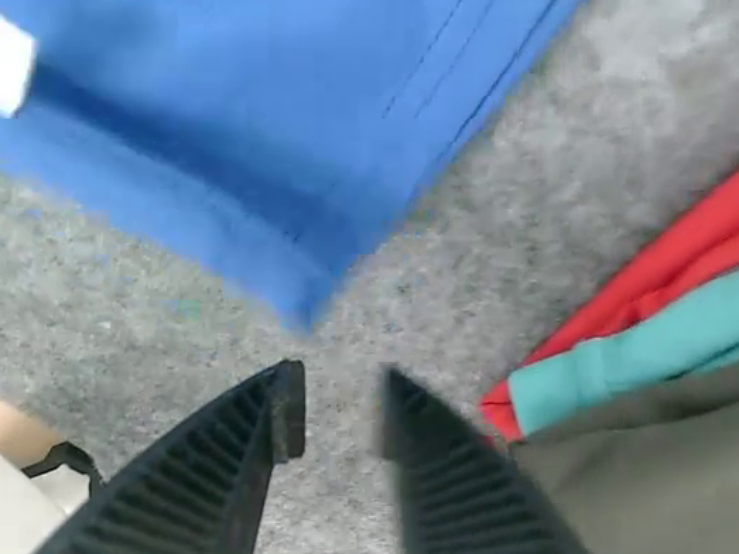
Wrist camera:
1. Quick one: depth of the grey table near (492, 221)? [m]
0.178 m
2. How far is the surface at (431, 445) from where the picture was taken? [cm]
10.6 cm
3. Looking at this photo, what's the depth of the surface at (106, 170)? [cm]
16.5 cm
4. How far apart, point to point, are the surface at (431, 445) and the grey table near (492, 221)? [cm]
8.7 cm
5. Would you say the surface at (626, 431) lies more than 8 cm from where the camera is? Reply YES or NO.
YES
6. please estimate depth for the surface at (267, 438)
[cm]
11.4 cm
